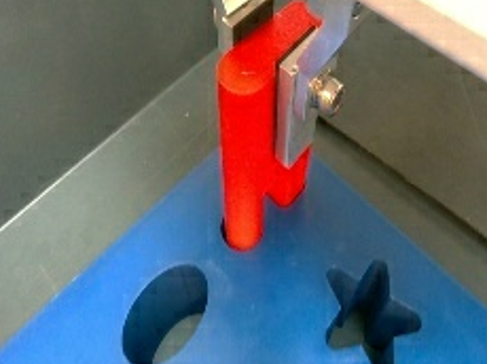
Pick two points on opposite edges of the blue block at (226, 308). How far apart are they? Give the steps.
True size ≈ 21.4 cm
Opposite edges: (45, 308), (483, 308)
Size in pixels = 483 − 45 = 438 px
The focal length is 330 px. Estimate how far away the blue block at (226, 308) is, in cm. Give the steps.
Distance = focal length × true size / size in pixels = 330 × 21.4 / 438 = 16.1 cm
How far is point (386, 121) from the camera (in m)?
0.254
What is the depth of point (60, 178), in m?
0.264
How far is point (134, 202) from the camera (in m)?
0.252
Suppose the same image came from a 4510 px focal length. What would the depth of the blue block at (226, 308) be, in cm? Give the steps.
Distance = focal length × true size / size in pixels = 4510 × 21.4 / 438 = 220.4 cm
